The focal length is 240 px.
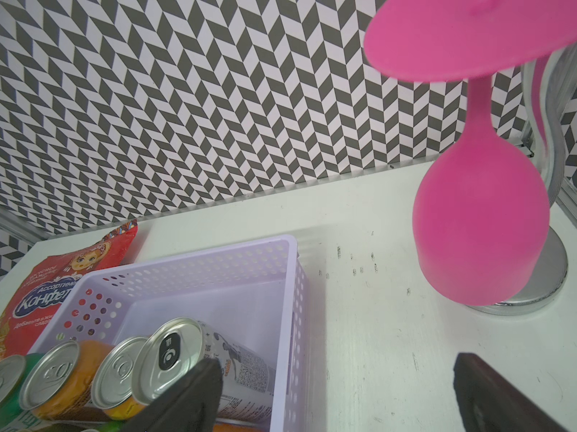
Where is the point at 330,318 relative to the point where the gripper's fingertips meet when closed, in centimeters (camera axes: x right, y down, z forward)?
(4.1, 6.9, 20.8)

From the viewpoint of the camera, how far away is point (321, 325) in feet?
0.980

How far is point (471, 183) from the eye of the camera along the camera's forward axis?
109mm

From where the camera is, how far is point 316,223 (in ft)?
1.364

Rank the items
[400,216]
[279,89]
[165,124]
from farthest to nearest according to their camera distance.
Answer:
[165,124] → [279,89] → [400,216]

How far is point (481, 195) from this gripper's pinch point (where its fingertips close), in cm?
10.5

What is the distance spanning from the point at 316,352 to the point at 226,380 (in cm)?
12.3

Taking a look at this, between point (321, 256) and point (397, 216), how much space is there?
13.4 cm

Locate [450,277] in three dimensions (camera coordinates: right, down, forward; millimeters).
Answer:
(110, 39, 149)

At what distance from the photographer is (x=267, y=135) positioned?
1.491ft

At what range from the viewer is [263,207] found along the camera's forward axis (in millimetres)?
487

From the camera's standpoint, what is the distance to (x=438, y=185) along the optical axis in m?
0.125

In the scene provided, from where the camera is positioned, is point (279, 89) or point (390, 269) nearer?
point (390, 269)

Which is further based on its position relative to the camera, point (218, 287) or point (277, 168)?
point (277, 168)

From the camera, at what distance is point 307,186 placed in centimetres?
50.2

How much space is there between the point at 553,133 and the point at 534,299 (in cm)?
16.6

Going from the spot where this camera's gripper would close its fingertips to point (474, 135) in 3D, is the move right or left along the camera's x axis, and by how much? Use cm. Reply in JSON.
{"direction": "right", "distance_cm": 7.0}

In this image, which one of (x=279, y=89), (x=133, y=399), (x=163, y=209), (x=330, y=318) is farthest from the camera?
(x=163, y=209)

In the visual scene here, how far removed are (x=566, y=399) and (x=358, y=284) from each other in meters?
0.216

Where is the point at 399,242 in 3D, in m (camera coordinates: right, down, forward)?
(0.162, 0.037, 0.334)

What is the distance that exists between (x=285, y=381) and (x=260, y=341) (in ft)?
0.383

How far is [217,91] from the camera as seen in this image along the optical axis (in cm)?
41.6

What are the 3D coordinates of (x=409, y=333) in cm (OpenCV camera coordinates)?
(14.0, 12.7, 25.8)

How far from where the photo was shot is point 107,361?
240 millimetres

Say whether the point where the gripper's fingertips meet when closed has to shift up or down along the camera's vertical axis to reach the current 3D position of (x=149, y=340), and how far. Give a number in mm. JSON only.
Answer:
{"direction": "down", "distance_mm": 36}

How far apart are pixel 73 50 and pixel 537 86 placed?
21.86 inches

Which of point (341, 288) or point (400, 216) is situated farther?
point (400, 216)
